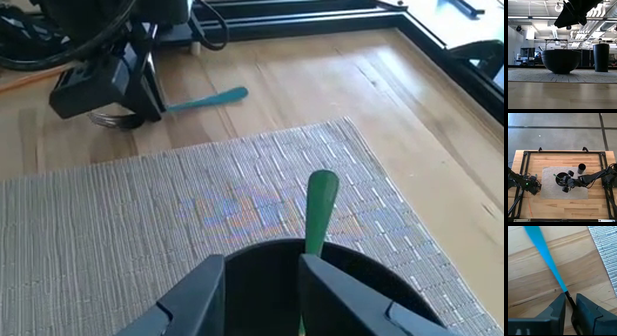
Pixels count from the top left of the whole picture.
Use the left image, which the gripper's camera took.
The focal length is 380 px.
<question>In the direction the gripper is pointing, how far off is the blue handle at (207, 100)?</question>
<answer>33 centimetres</answer>
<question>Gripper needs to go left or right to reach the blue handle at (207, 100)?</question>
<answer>left</answer>
